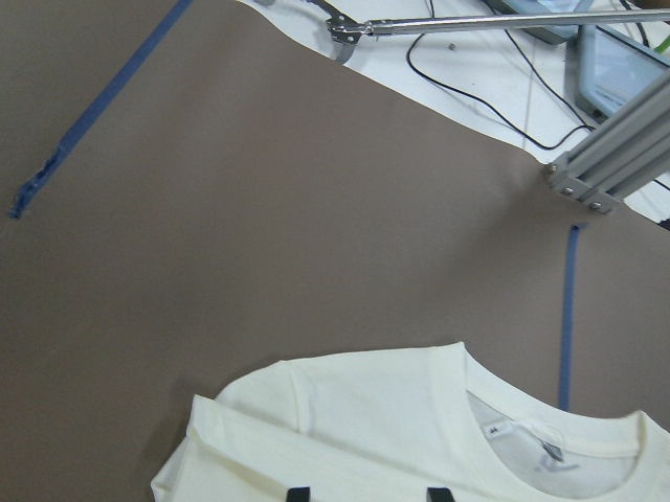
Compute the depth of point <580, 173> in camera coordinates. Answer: Around 0.435 m.
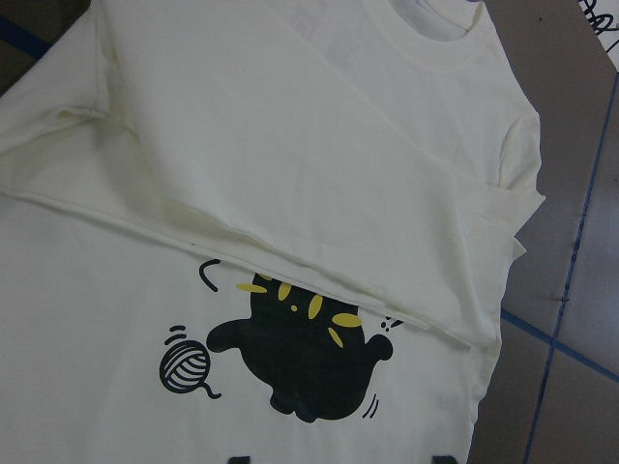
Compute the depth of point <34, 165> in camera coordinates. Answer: Around 0.215 m.
